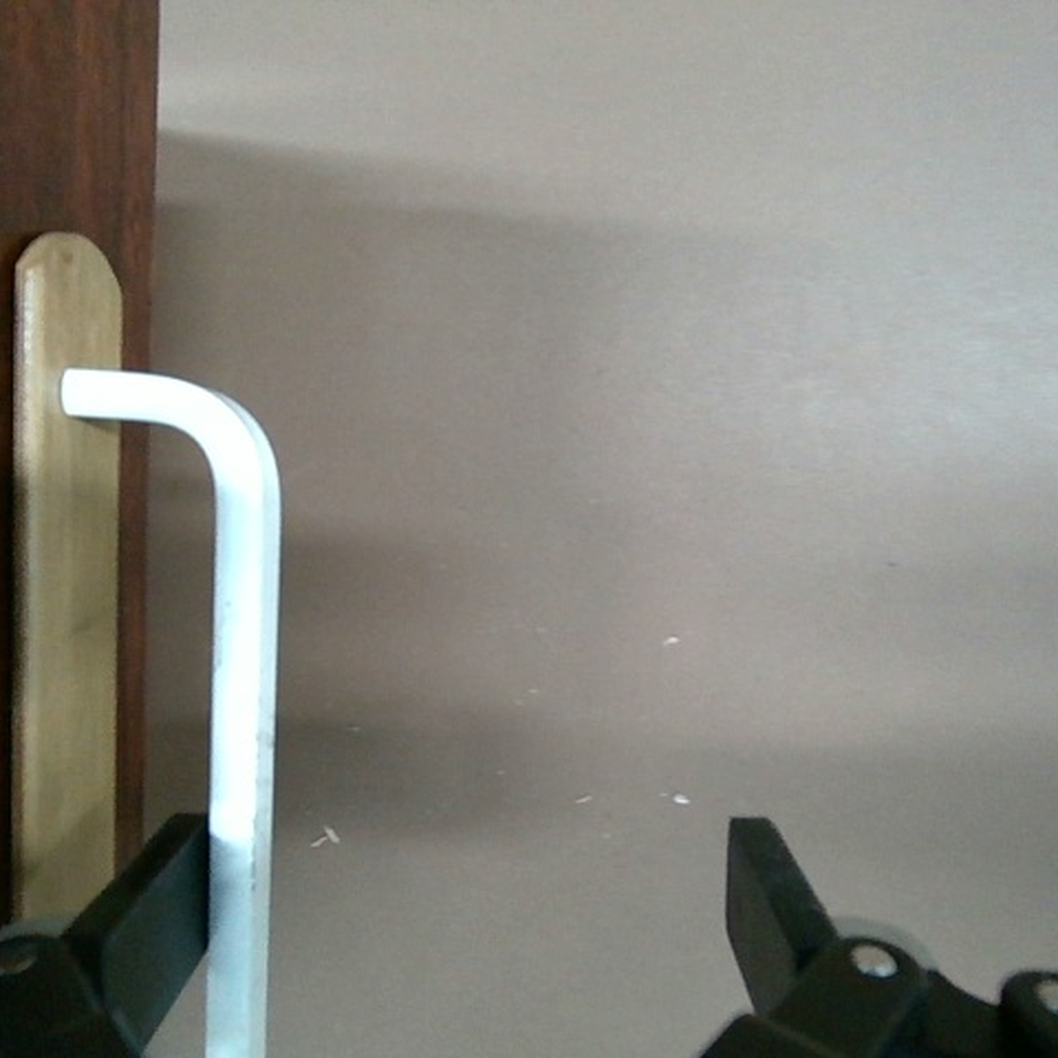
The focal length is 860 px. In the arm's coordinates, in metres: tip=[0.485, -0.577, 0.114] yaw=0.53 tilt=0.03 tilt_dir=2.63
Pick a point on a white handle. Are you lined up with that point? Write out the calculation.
White handle: at (236, 446)
Where the gripper would land: (504, 698)
Offset right in the picture ≈ -0.035 m
Offset up in the picture ≈ 0.079 m
Picture right, in the arm's axes = (cos(yaw), sin(yaw)) = (cos(0.53), sin(0.53)) = (0.863, 0.506)
Picture up, in the arm's axes = (-sin(yaw), cos(yaw)) = (-0.506, 0.863)
Move = offset right × picture right + offset up × picture up = -0.035 × (0.863, 0.506) + 0.079 × (-0.506, 0.863) = (-0.070, 0.050) m
Target = tip + move = (0.485, -0.577) + (-0.070, 0.050) = (0.415, -0.527) m
Length of the move = √((-0.070)² + 0.050²) = 0.086 m
Lined up (within 0.02 m)? 0.086 ≥ 0.02, so no
